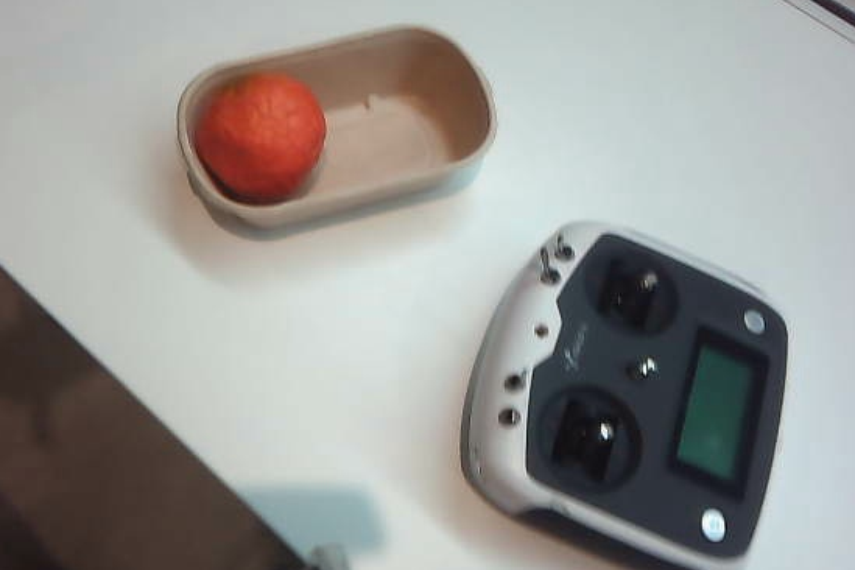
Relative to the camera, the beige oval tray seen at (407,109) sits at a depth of 487 mm.
